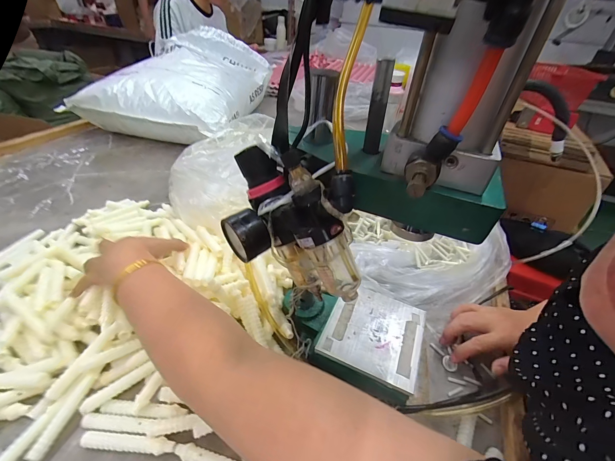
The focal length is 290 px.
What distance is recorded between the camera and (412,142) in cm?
20.0

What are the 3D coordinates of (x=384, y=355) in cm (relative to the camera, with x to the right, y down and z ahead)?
(9.4, 15.2, 35.4)

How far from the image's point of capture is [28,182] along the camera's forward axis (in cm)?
67.4

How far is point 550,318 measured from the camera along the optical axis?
0.244m

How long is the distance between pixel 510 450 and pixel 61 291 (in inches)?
23.82

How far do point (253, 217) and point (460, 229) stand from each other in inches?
6.18

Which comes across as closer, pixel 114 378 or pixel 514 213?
pixel 114 378

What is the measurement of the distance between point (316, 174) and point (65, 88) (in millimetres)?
2501

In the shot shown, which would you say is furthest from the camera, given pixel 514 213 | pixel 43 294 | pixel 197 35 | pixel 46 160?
pixel 197 35

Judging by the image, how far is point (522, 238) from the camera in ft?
2.556

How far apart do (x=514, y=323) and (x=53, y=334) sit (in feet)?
1.941

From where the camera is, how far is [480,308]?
41.5 centimetres

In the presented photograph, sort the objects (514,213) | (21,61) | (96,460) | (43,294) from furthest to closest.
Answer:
1. (21,61)
2. (514,213)
3. (43,294)
4. (96,460)

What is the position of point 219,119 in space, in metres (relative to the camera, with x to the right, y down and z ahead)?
(-0.240, -0.302, 0.793)

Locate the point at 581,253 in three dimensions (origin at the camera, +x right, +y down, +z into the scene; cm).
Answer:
(70.8, 6.0, 75.3)

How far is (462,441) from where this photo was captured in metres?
0.321

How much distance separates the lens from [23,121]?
1.456 m

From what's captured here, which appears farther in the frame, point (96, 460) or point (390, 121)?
point (390, 121)

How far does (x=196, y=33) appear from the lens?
45.98 inches

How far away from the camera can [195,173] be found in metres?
0.462

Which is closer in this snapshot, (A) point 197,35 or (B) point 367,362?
(B) point 367,362

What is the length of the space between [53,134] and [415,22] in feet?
3.598

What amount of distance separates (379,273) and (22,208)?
71.9 centimetres
